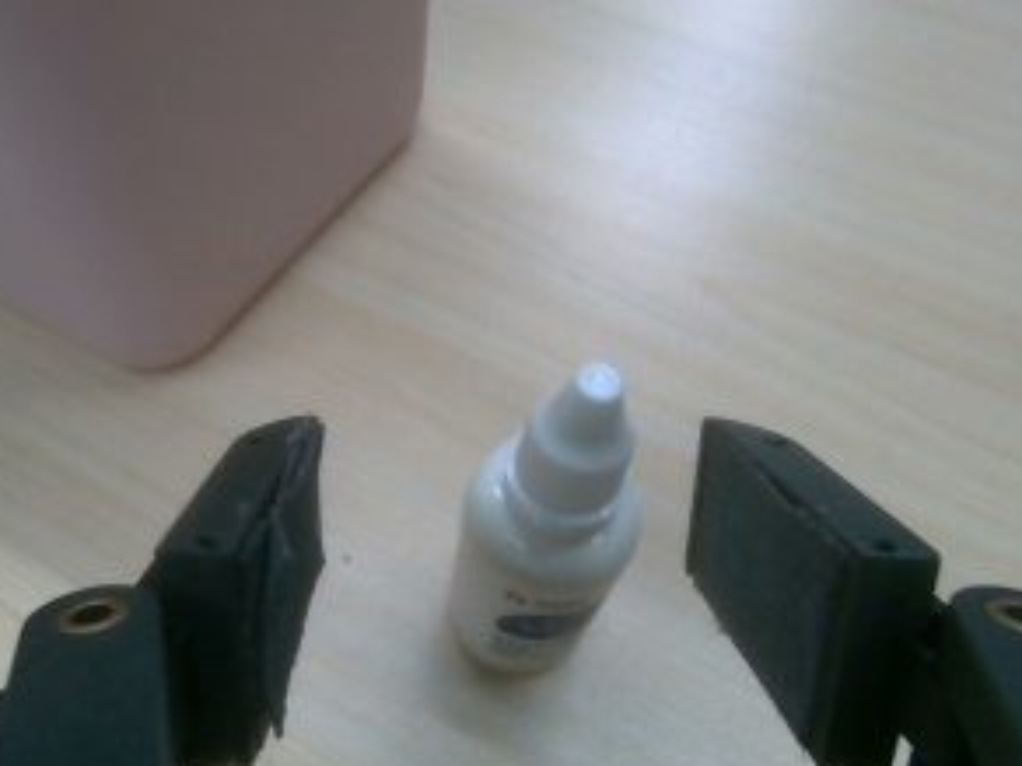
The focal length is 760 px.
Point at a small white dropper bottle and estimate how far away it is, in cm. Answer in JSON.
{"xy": [544, 526], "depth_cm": 11.6}
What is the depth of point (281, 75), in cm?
17.7
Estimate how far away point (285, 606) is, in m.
0.080
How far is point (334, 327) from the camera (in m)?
0.216
